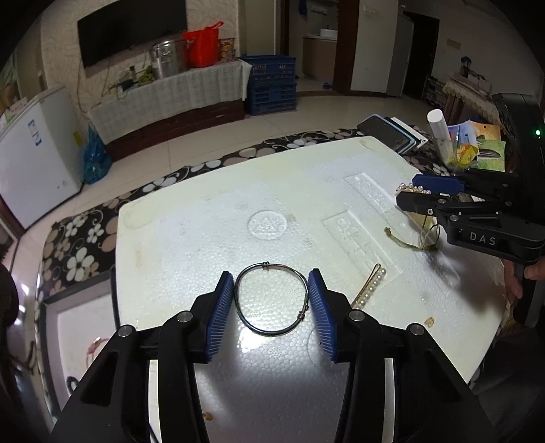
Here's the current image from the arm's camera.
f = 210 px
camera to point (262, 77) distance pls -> It's about 132.0 centimeters away.
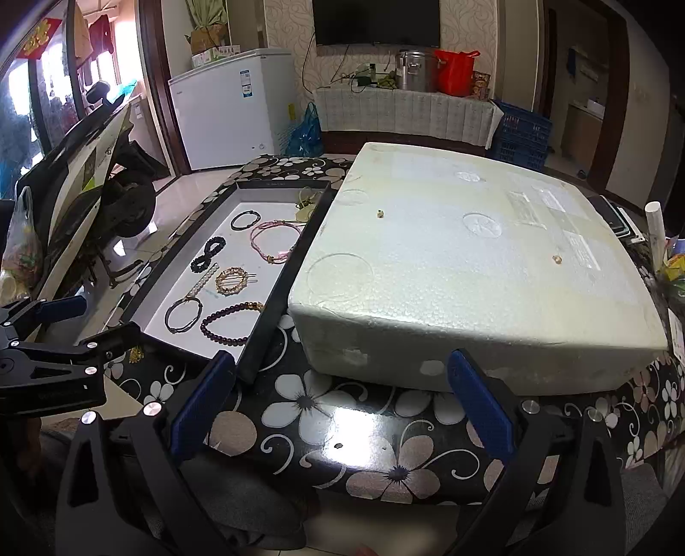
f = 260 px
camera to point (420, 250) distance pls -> It's about 16.6 centimeters away.
